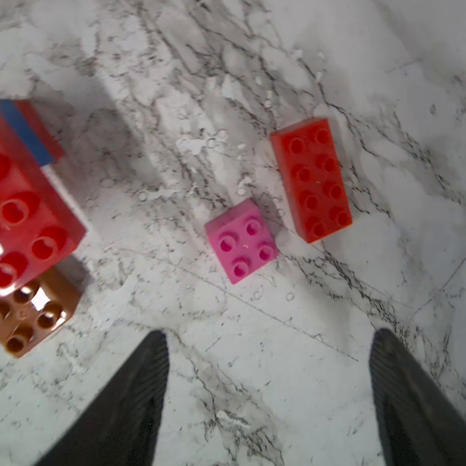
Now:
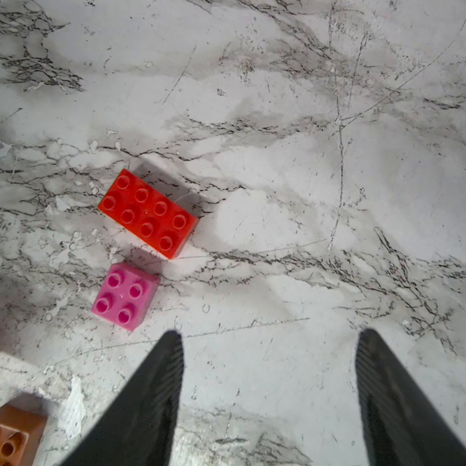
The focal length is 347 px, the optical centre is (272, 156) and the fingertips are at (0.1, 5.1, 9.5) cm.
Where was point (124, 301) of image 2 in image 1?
[244, 252]
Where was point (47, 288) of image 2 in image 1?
[159, 166]
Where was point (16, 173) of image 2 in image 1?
[202, 6]
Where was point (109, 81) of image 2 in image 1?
out of view
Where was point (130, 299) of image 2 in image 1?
[252, 255]
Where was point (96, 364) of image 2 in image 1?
[162, 278]
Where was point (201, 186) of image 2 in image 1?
[359, 184]
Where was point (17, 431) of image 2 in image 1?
[56, 300]
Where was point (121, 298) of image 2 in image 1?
[243, 247]
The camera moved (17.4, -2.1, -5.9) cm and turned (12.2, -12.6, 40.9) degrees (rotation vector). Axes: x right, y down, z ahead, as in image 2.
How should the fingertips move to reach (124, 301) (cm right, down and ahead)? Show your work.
Same point in image 1: (244, 252)
Lens distortion: small
Without the rotation = (244, 252) rotated by (-12.2, 12.6, -40.9) degrees = (421, 302)
Parallax in x = 421 − 124 = 297 px
Pixels from centre = 421 − 272 = 149 px
Depth = (focal length × move right − pixels from centre × move ahead) / parallax = (347 × 17.4 − 149 × (-5.9)) / 297 = (6037.8 − (-879.1)) / 297 = 6916.9 / 297 = 23.3 cm
Right of the camera ≈ -9.9 cm
Down from the camera ≈ 9.1 cm
From the fingertips = (right, down, depth) − fingertips = (-9.9, 9.1, 23.3) − (0.1, 5.1, 9.5) = (-10.0, 4.0, 13.8) cm
Would closing now pinch that exact spot? no
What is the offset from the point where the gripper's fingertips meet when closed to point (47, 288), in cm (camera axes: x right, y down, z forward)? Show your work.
Same point in image 1: (159, 166)
Lens distortion: small
Without the rotation = (159, 166) rotated by (-12.2, 12.6, -40.9) degrees = (289, 281)
Parallax in x = 289 − 47 = 242 px
Pixels from centre = 289 − 272 = 17 px
Depth = (focal length × move right − pixels from centre × move ahead) / parallax = (347 × 17.4 − 17 × (-5.9)) / 242 = (6037.8 − (-100.3)) / 242 = 6138.1 / 242 = 25.4 cm
Right of the camera ≈ -16.4 cm
Down from the camera ≈ 9.0 cm
From the fingertips = (right, down, depth) − fingertips = (-16.4, 9.0, 25.4) − (0.1, 5.1, 9.5) = (-16.5, 3.9, 15.9) cm
Would closing now pinch that exact spot? no
